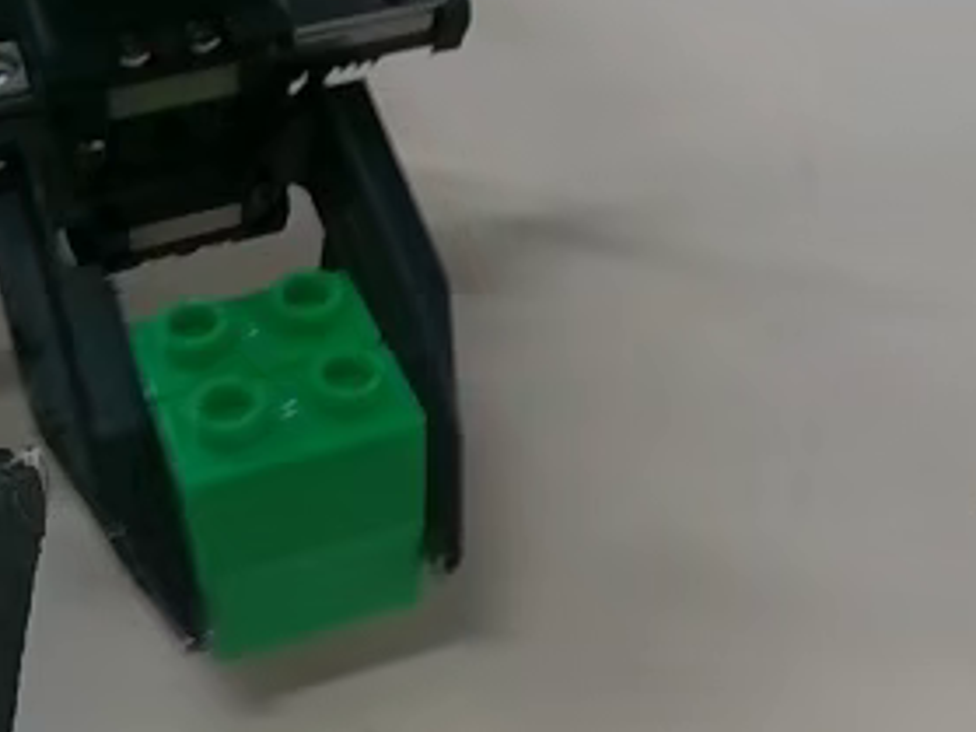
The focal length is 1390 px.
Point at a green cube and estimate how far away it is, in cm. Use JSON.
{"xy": [281, 401], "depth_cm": 17.7}
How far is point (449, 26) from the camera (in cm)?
21.1
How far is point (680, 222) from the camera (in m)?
0.278
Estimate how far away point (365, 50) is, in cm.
20.8
